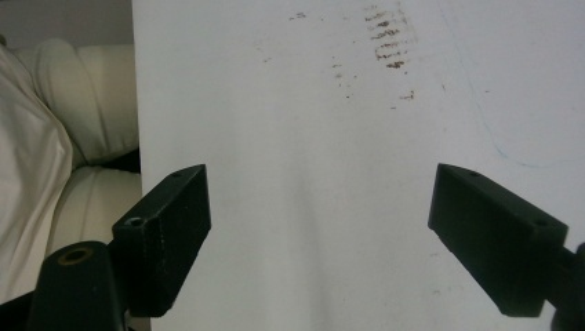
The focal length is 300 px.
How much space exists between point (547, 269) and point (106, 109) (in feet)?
1.581

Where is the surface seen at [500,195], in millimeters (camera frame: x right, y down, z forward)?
(54, 8, 78)

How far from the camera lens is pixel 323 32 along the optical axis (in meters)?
0.286

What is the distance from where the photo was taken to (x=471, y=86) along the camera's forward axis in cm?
26.9

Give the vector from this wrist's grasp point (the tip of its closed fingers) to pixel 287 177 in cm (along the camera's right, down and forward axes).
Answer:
(-1.2, 0.3, 13.6)

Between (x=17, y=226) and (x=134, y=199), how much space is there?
0.117 metres

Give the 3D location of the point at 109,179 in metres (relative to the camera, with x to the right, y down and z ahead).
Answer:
(-0.245, 0.020, 0.403)

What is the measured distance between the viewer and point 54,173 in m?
0.362

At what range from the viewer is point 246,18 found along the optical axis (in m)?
0.292

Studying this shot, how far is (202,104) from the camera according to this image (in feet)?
0.879

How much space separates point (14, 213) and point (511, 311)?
43.7 cm

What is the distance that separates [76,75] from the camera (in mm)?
405

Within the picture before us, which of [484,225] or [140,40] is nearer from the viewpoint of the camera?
[484,225]

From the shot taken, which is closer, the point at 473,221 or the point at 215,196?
the point at 473,221

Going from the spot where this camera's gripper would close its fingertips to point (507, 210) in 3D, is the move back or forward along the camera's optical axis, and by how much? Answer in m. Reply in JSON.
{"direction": "back", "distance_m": 0.041}

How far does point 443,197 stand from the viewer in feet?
0.311

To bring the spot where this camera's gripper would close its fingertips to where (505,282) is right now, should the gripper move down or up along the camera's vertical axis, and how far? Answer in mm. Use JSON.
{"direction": "down", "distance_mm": 22}

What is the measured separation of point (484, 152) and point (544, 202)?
5.9 centimetres

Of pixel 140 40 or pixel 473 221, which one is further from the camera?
pixel 140 40

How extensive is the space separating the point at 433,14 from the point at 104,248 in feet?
1.089

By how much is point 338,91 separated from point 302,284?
0.165m

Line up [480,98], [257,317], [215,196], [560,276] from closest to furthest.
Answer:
[560,276], [257,317], [215,196], [480,98]

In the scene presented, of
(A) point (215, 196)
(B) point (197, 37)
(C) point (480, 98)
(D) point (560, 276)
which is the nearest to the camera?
(D) point (560, 276)

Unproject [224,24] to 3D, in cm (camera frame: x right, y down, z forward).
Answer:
(-6.5, -13.7, 29.0)

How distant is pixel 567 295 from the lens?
0.206ft

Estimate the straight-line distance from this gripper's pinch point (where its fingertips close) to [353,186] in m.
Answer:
0.140

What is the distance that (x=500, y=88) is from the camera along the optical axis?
268 mm
